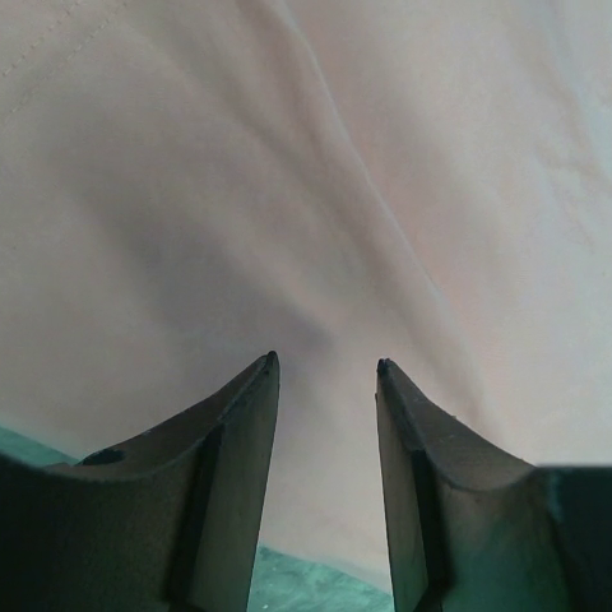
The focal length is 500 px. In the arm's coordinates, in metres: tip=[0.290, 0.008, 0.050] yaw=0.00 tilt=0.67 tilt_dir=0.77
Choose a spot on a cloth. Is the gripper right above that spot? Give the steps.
Cloth: pixel (496, 196)
Going straight down, the gripper lands at: (276, 317)
Error right in the image ≈ 0.098 m
Error up in the image ≈ 0.035 m
Image right, in the arm's axes = (cos(yaw), sin(yaw)) = (cos(0.00), sin(0.00)) = (1.000, 0.000)
Image up, in the arm's axes = (-sin(yaw), cos(yaw)) = (0.000, 1.000)
Move = error right × image right + error up × image up = 0.098 × (1.000, 0.000) + 0.035 × (0.000, 1.000) = (0.098, 0.035) m
Goal = tip + move = (0.290, 0.008) + (0.098, 0.035) = (0.388, 0.043) m
Length of the move = √(0.098² + 0.035²) = 0.104 m
Lined up (within 0.02 m)? 0.104 ≥ 0.02, so no
